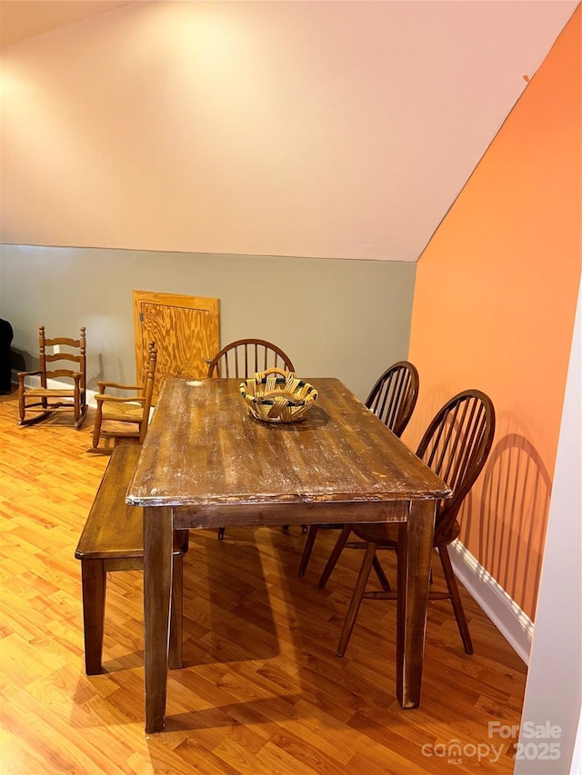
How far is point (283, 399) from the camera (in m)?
1.964
